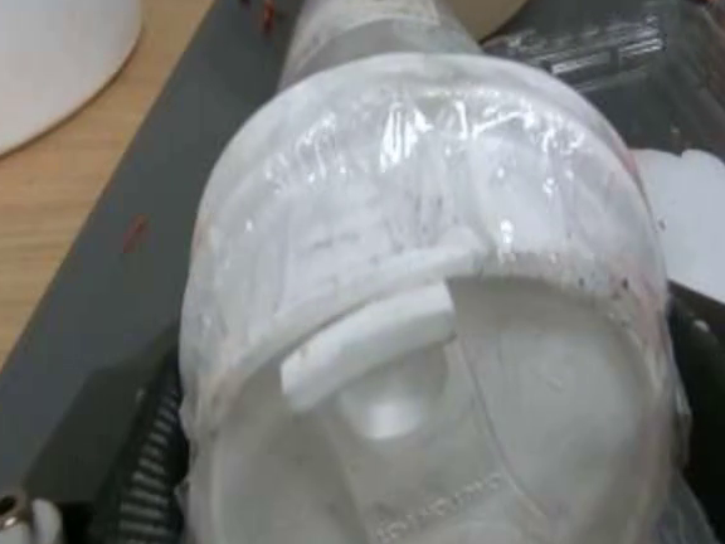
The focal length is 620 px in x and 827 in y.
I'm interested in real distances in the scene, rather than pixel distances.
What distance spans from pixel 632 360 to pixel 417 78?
0.159 feet

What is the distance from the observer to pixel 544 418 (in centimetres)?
9.6

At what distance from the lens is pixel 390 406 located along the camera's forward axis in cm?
9.1

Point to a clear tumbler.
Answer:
[428,364]

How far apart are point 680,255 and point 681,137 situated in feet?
0.173

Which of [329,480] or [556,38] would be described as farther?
[556,38]

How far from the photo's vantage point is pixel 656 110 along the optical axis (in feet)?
0.768

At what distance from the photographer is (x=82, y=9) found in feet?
0.818

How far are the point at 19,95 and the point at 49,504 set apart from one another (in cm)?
19.4

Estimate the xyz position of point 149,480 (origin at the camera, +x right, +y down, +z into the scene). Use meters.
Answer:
(-0.035, 0.026, 0.100)

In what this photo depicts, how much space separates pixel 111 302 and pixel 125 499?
0.112m

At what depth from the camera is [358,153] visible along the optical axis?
96 mm

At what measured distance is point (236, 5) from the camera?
32.5 centimetres

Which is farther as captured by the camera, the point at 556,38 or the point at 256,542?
the point at 556,38

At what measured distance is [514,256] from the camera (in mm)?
86

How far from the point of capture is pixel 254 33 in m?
0.305

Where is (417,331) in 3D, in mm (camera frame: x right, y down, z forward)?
(7, 6, 84)
